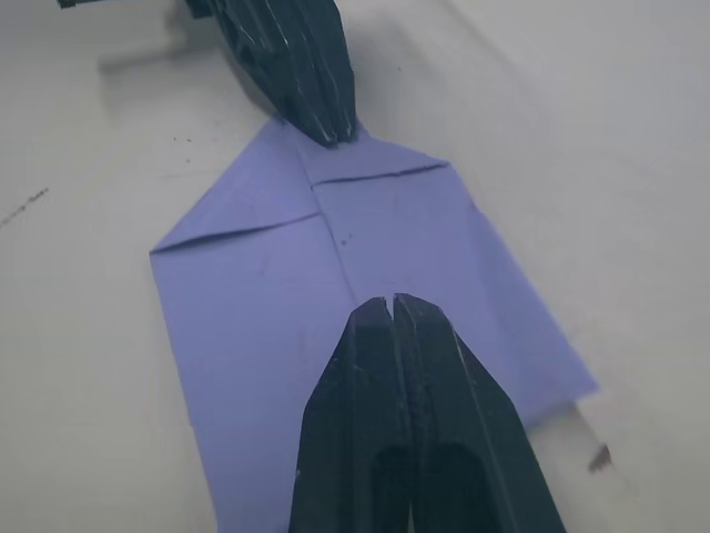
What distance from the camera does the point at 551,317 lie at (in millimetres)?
110

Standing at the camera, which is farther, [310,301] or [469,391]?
[310,301]

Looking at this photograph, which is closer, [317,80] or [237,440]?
[237,440]

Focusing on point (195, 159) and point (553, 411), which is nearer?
point (553, 411)

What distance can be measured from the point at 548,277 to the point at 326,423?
81 millimetres

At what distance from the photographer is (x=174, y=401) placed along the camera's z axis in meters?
0.10

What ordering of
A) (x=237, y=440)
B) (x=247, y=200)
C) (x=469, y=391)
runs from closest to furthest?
(x=469, y=391) < (x=237, y=440) < (x=247, y=200)

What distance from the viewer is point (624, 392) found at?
0.334 ft

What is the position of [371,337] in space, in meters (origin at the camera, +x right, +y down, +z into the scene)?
(0.003, 0.013, 0.074)

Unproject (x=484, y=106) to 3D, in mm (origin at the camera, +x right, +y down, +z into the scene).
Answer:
(47, -58, 159)

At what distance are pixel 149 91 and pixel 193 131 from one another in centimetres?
2.9

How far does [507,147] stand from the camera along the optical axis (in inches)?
5.78

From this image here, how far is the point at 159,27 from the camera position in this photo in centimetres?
17.2

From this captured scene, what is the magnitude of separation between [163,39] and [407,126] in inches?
4.10

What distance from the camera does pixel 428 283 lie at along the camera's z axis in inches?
4.47

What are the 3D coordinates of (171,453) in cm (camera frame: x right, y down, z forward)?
(-3.9, 4.0, 9.1)

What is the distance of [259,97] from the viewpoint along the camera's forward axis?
152 millimetres

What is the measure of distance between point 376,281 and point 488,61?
11.9 centimetres

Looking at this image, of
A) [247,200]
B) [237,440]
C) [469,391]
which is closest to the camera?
[469,391]

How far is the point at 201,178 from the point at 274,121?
32 millimetres

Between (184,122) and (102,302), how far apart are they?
6.8cm

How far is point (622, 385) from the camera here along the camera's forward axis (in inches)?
4.04

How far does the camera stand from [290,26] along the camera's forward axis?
127mm
